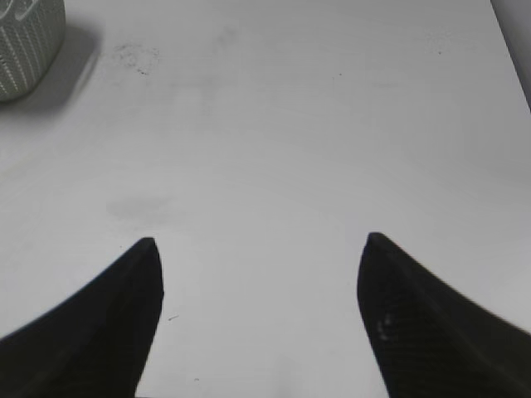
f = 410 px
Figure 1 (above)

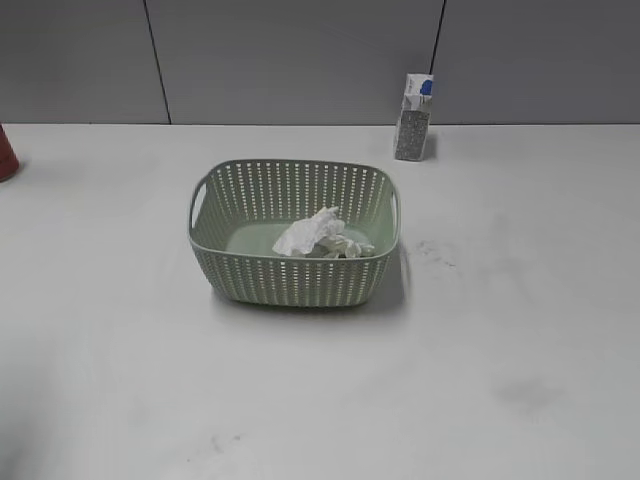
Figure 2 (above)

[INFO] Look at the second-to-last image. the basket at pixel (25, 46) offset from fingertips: 0.21 meters left, 0.03 meters up, 0.29 meters forward
